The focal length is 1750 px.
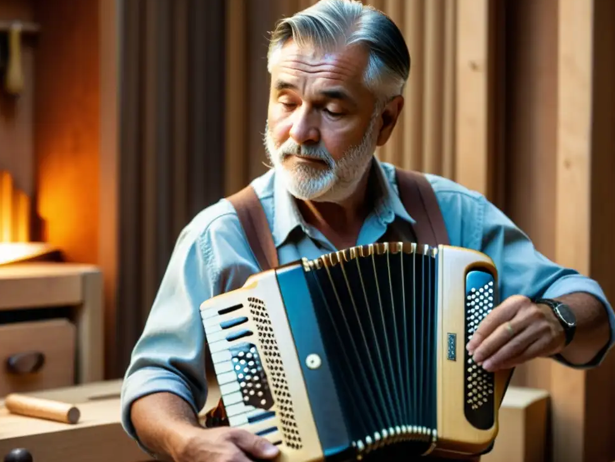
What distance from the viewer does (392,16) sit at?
4765 mm

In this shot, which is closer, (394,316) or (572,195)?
(394,316)

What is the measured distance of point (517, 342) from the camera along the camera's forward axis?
2.88m

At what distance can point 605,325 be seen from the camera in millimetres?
3399

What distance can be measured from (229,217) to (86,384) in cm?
143

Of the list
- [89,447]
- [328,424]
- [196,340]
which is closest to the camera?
[328,424]

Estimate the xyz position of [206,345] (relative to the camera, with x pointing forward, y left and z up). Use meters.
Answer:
(3.33, 0.19, -0.22)

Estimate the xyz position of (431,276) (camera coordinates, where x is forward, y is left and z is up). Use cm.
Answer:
(288, -20, -8)

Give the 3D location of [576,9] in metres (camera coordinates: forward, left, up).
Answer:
(4.27, -0.66, 0.54)

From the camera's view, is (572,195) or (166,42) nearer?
(572,195)

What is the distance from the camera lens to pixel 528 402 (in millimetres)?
4160

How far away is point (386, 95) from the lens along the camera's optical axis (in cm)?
344

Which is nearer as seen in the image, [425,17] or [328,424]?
[328,424]

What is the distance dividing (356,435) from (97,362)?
2.16 meters

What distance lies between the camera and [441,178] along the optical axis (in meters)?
3.76

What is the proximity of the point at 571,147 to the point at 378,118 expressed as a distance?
99 centimetres

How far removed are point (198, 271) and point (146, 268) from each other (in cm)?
186

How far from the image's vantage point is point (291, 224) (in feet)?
11.0

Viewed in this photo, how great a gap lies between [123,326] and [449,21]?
1.28m

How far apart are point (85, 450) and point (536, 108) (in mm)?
1532

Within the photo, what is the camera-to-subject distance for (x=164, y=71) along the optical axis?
516cm

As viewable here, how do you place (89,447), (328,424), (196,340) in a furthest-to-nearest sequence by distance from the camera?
(89,447), (196,340), (328,424)

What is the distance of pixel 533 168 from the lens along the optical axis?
4568mm
